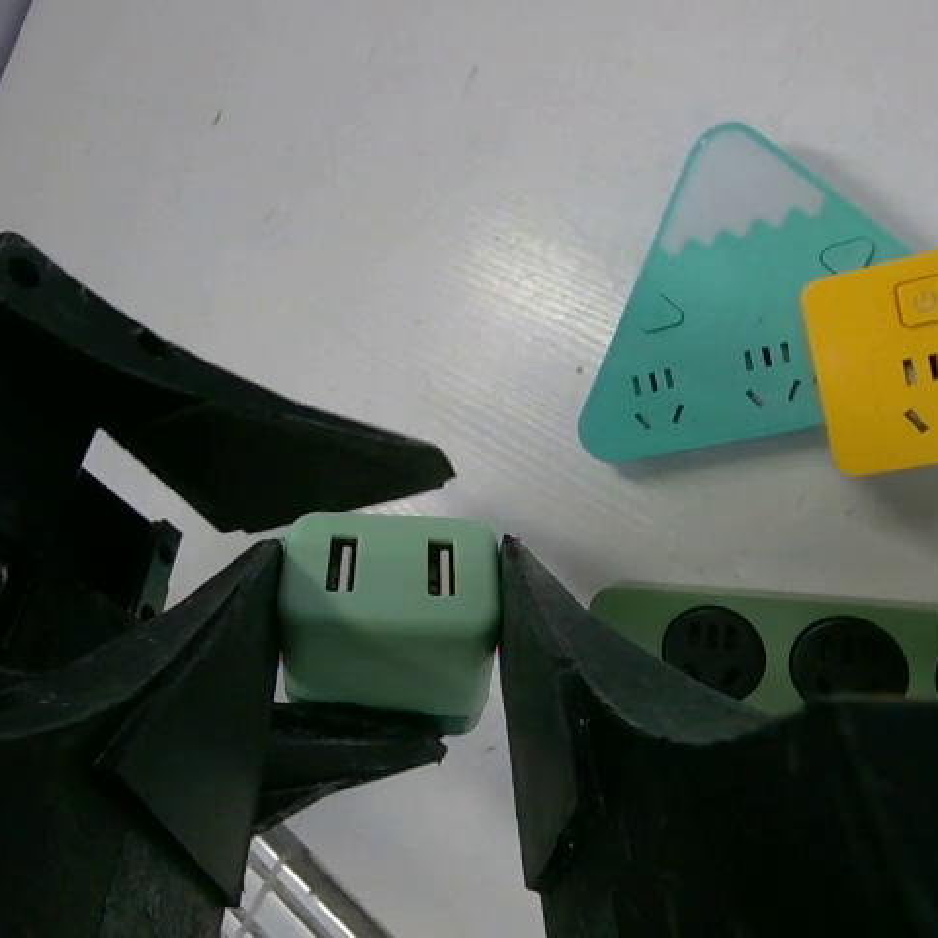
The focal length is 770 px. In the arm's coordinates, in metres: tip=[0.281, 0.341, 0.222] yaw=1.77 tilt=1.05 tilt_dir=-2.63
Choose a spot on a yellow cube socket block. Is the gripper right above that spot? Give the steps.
Yellow cube socket block: at (917, 337)
Where the gripper would land: (390, 560)
Error right in the image ≈ 0.099 m
Error up in the image ≈ 0.060 m
Image right, in the arm's axes = (cos(yaw), sin(yaw)) = (cos(1.77), sin(1.77)) = (-0.198, 0.980)
Image up, in the arm's axes = (-sin(yaw), cos(yaw)) = (-0.980, -0.198)
Move = error right × image right + error up × image up = 0.099 × (-0.198, 0.980) + 0.060 × (-0.980, -0.198) = (-0.078, 0.085) m
New position = tip + move = (0.281, 0.341) + (-0.078, 0.085) = (0.203, 0.426) m
Length of the move = √((-0.078)² + 0.085²) = 0.115 m
Lined up (within 0.02 m)? 0.115 ≥ 0.02, so no
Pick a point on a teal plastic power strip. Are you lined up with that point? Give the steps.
Teal plastic power strip: at (708, 360)
Where the gripper would land: (390, 560)
Error right in the image ≈ 0.036 m
Error up in the image ≈ 0.071 m
Image right, in the arm's axes = (cos(yaw), sin(yaw)) = (cos(1.77), sin(1.77)) = (-0.198, 0.980)
Image up, in the arm's axes = (-sin(yaw), cos(yaw)) = (-0.980, -0.198)
Move = error right × image right + error up × image up = 0.036 × (-0.198, 0.980) + 0.071 × (-0.980, -0.198) = (-0.077, 0.021) m
New position = tip + move = (0.281, 0.341) + (-0.077, 0.021) = (0.204, 0.362) m
Length of the move = √((-0.077)² + 0.021²) = 0.080 m
Lined up (within 0.02 m)? 0.080 ≥ 0.02, so no
